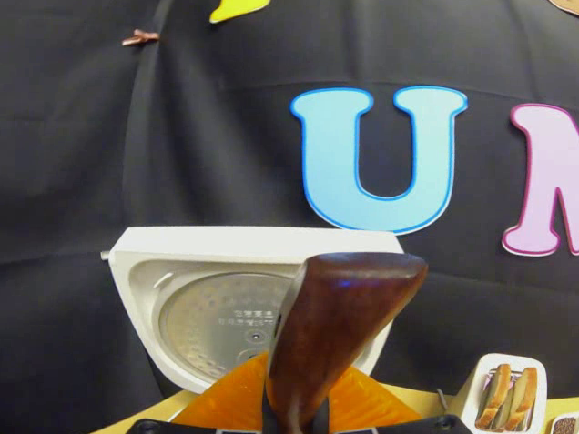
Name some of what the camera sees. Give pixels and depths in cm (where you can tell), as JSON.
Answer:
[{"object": "chopstick holder", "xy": [505, 402]}, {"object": "wooden spoon", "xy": [327, 325], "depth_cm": 7.0}]

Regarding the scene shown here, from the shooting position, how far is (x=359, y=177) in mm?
551

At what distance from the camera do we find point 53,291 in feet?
2.123

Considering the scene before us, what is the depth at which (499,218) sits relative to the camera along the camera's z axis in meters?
0.431

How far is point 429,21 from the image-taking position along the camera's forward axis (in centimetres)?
41.6

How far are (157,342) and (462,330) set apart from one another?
56.1 cm

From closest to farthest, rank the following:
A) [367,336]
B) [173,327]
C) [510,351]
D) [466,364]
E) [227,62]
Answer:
[367,336] → [173,327] → [510,351] → [466,364] → [227,62]

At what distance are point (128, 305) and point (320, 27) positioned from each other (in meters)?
0.687

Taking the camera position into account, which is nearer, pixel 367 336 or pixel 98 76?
pixel 367 336

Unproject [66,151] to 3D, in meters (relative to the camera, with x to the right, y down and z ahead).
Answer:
(-0.649, -0.219, 0.643)

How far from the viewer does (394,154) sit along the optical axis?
51.2cm

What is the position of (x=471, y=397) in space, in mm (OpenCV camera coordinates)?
(240, 269, 257)

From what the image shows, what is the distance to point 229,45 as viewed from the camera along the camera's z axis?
581 millimetres

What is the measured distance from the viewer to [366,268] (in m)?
0.071

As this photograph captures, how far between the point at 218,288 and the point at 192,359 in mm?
109

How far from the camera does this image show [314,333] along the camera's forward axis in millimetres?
72

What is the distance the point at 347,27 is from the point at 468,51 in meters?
0.271

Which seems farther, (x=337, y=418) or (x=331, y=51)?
(x=331, y=51)
